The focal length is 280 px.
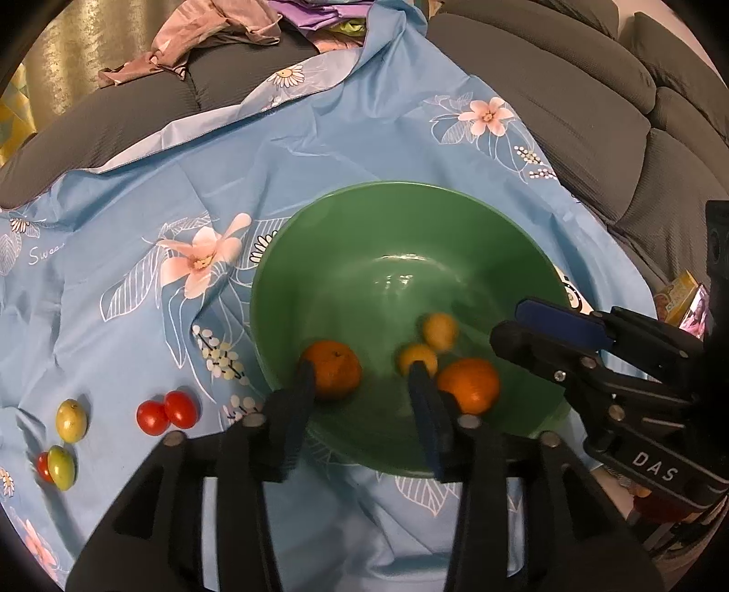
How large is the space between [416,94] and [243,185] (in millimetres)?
429

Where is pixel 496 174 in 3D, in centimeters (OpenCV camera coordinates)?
(22.3, -21.0, 40.4)

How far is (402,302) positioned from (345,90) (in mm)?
452

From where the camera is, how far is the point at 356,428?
168 millimetres

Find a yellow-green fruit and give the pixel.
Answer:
(70, 420)

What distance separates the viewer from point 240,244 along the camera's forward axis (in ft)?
0.740

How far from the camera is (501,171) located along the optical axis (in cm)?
40.6

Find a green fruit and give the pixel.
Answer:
(62, 466)

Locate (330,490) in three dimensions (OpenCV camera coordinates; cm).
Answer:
(-2.1, 11.8, 14.0)

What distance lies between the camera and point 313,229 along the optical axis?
0.193 metres

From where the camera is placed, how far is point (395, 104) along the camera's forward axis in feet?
1.570

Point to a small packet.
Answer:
(681, 296)

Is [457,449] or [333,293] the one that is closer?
[457,449]

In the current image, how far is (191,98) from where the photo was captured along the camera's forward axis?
336 millimetres

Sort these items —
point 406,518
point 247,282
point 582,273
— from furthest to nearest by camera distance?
point 582,273 > point 247,282 > point 406,518

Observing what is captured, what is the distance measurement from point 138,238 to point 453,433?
37.1 cm

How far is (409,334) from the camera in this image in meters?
0.220

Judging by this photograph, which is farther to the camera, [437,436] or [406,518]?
[406,518]

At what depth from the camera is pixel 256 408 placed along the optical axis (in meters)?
0.149

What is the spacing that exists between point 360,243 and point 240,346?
12.5 centimetres

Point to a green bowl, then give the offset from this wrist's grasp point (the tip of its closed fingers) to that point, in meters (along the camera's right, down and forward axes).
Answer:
(346, 237), offset (-0.015, -0.083, 0.088)
